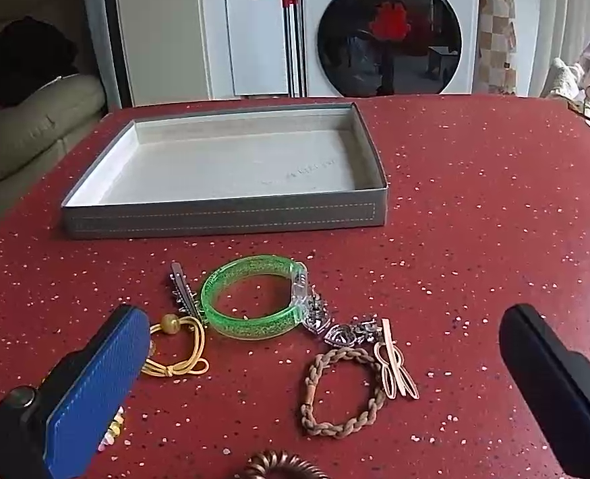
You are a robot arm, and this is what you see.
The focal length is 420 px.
What's the distance to the spot at (x=279, y=207) from the camera position?
A. 55 cm
B. 91 cm
C. 33 cm

C. 33 cm

Which one is farther, camera-wise: the spot at (x=377, y=381) or the spot at (x=481, y=261)?
A. the spot at (x=377, y=381)
B. the spot at (x=481, y=261)

B. the spot at (x=481, y=261)

Tell which is farther away: the spot at (x=535, y=129) or the spot at (x=87, y=200).
A. the spot at (x=87, y=200)
B. the spot at (x=535, y=129)

B. the spot at (x=535, y=129)

Compute the norm of the vector from the spot at (x=535, y=129) to the spot at (x=481, y=261).
A. 18 cm
B. 31 cm

B. 31 cm

Please tell me the depth of the spot at (x=206, y=465) as seen from the camera.
A. 19 cm
B. 12 cm
C. 30 cm

A. 19 cm

What distance separates the spot at (x=279, y=207) from the spot at (x=141, y=469)?
A. 11 cm
B. 22 cm
C. 15 cm
D. 7 cm

B. 22 cm

Report the point-to-point distance between the spot at (x=206, y=465) and the spot at (x=377, y=381).
A. 10 cm
B. 15 cm

A. 10 cm

depth of the spot at (x=141, y=469)
A. 19 cm
B. 32 cm

A. 19 cm

